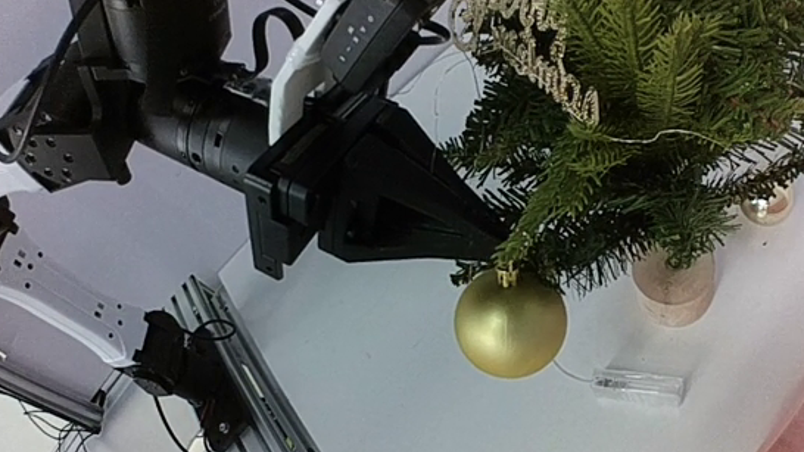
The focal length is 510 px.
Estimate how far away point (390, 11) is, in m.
0.145
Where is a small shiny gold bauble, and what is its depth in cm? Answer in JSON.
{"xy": [511, 327], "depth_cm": 23.2}
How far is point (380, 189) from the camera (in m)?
0.202
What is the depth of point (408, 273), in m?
0.587
